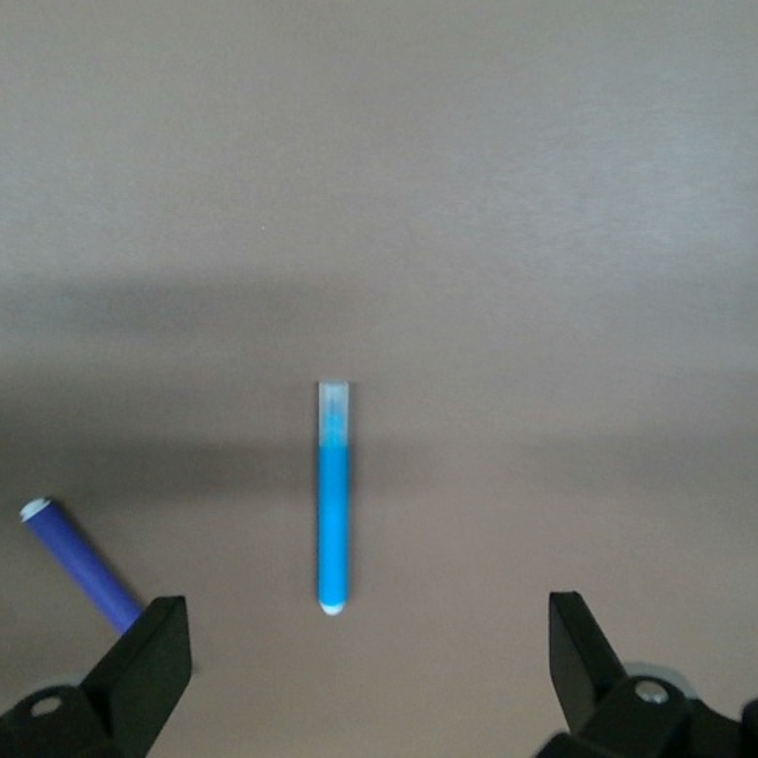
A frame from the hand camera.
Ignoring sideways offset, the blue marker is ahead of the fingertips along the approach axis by 166 mm.
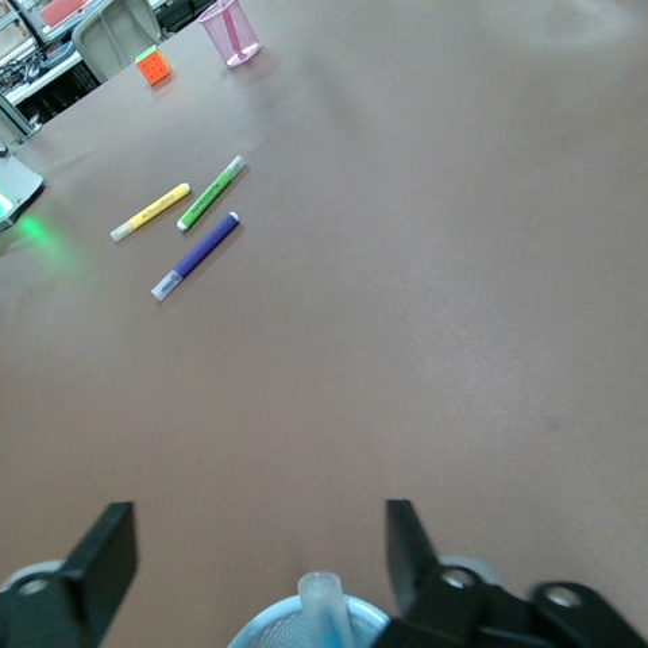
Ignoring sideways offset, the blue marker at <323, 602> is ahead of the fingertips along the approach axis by 16 mm.
